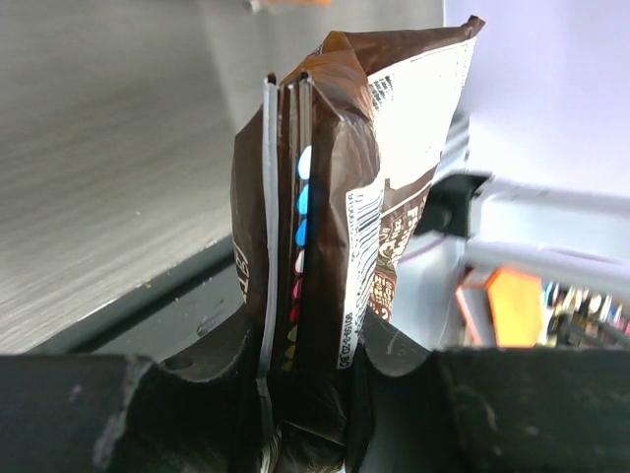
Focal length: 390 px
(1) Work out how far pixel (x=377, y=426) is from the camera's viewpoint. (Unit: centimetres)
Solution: About 6.2 centimetres from the camera.
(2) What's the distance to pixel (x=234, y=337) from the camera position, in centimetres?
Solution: Roughly 8.7 centimetres from the viewpoint.
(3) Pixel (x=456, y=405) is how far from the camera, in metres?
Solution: Somewhere near 0.038 metres.
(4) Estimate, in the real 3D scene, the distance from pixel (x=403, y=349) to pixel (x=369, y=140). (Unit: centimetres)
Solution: Best guess: 4.4 centimetres.
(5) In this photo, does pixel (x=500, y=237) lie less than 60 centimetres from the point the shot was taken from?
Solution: yes
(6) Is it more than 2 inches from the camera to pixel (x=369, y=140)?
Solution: yes
